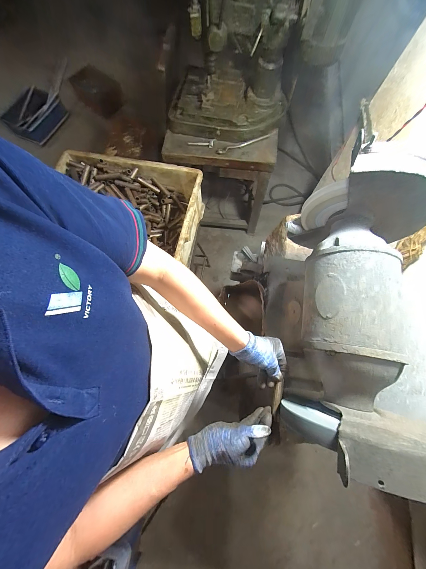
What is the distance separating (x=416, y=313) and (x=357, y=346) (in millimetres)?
723

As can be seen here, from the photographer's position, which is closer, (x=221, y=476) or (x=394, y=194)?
(x=394, y=194)

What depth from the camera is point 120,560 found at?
0.37 m

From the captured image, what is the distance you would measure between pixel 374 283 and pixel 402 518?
1345 millimetres

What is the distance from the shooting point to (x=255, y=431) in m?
0.34

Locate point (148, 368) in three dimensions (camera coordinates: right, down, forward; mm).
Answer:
(-89, 116, 293)

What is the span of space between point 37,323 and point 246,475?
4.861ft

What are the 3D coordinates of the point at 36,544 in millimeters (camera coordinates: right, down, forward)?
(-138, 203, 166)

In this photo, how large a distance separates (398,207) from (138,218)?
46.9 centimetres

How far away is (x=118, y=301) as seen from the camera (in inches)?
9.73

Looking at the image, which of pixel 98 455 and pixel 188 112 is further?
pixel 188 112

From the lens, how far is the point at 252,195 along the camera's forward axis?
1463 millimetres

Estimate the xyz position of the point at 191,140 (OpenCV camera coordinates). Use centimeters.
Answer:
(-10.3, -68.0, 100.4)

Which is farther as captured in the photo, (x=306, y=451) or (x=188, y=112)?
(x=306, y=451)

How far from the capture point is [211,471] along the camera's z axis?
1211 millimetres

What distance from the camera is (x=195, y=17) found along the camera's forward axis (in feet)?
2.40

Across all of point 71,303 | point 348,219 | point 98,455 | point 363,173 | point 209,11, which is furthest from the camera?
point 209,11

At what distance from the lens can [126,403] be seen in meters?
0.24

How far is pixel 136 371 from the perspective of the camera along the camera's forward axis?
0.883 ft

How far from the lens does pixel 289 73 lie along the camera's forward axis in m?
0.86

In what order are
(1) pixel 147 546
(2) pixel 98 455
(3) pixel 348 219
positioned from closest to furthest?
1. (2) pixel 98 455
2. (3) pixel 348 219
3. (1) pixel 147 546

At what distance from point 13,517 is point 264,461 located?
4.469 feet

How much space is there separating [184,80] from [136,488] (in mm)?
1662
